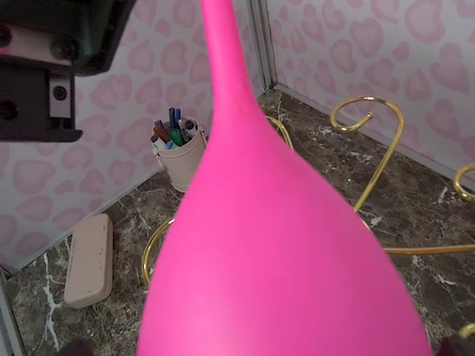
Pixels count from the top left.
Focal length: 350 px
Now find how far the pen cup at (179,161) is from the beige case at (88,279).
24.3 centimeters or so.
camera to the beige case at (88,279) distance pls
Approximately 59.7 centimeters.
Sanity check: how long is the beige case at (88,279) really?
16.4 centimeters, roughly.
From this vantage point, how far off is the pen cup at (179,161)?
67.3 centimeters from the camera.
